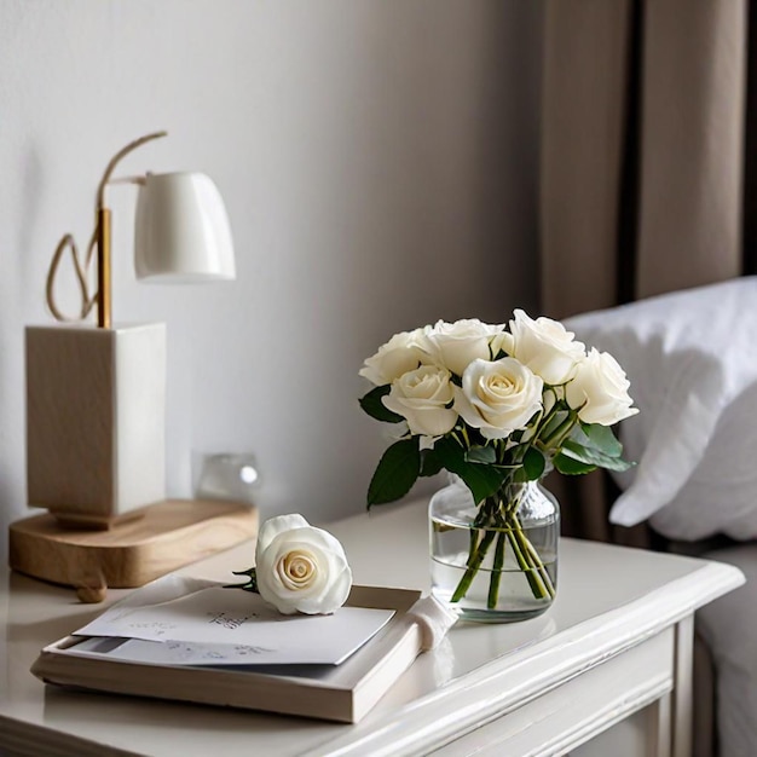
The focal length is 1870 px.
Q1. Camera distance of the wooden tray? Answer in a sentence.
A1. The wooden tray is at a depth of 1.56 meters.

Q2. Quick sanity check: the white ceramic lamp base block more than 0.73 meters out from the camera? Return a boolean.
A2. true

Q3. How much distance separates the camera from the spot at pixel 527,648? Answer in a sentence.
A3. From where the picture was taken, the spot at pixel 527,648 is about 1.40 meters away.

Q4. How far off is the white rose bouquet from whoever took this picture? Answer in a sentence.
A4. The estimated depth of the white rose bouquet from the camera is 1.36 meters.

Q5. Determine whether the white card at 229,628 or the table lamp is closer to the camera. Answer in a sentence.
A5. Between the white card at 229,628 and the table lamp, the one closer to the camera is the white card.

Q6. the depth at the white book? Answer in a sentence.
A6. The white book is at a depth of 1.27 meters.

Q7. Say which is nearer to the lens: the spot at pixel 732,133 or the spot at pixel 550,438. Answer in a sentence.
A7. Of the spot at pixel 732,133 and the spot at pixel 550,438, the lower depth value goes to the spot at pixel 550,438.

